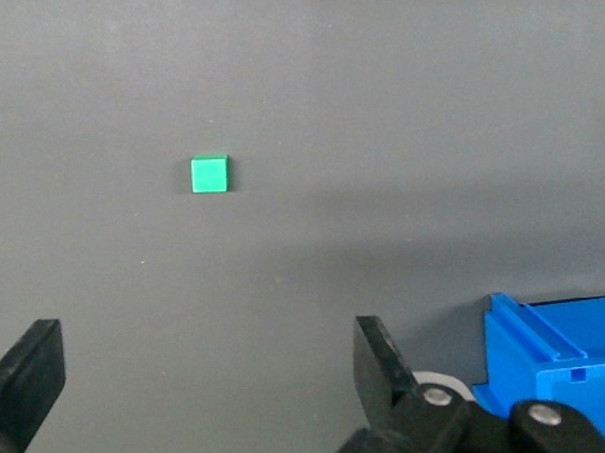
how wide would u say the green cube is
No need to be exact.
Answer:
40 millimeters
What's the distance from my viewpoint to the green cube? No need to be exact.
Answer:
550 millimeters
